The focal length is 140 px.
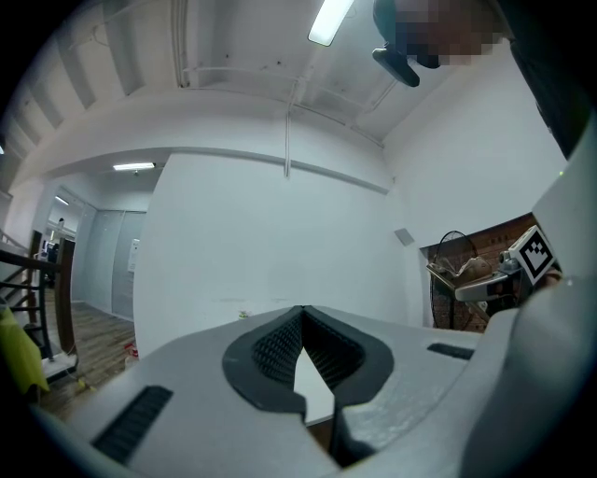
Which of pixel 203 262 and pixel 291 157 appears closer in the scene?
pixel 203 262

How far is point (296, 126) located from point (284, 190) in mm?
857

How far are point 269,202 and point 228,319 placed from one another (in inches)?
33.32

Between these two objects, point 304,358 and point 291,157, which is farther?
point 291,157

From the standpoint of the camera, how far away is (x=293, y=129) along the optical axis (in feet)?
4.121

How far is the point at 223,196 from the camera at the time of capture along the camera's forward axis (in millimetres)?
922

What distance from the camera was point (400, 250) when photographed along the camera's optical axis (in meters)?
1.364

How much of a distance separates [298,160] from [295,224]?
0.600 m

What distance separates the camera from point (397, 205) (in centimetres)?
139.5

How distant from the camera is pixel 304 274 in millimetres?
962

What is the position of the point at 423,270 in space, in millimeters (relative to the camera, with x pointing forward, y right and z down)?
(1202, 1334, 345)

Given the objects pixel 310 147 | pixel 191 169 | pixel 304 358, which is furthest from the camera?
pixel 310 147

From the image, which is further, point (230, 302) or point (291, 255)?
point (291, 255)

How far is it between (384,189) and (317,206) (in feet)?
3.191

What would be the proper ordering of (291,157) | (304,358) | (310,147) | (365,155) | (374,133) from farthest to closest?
(374,133)
(365,155)
(310,147)
(291,157)
(304,358)

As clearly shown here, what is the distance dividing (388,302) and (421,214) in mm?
1008

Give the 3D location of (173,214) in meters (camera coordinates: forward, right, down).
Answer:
(0.779, -0.861, -0.166)

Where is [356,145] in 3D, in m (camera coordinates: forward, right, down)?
(1.535, 0.744, -1.193)

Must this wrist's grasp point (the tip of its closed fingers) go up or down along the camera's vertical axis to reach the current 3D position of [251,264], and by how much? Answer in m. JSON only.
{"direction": "down", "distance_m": 0.117}

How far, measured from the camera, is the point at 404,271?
4.298 ft

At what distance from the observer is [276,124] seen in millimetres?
1220

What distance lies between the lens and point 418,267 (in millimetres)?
1210

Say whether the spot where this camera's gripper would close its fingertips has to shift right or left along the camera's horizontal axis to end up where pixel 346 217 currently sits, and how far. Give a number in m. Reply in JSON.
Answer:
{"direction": "right", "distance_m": 0.420}

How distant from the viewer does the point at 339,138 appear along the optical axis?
1.452 m

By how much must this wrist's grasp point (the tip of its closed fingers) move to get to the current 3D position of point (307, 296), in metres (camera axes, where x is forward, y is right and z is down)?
(0.816, 0.052, 0.348)

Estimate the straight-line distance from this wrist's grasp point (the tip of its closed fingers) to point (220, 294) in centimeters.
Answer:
86.6

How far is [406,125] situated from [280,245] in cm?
234.1
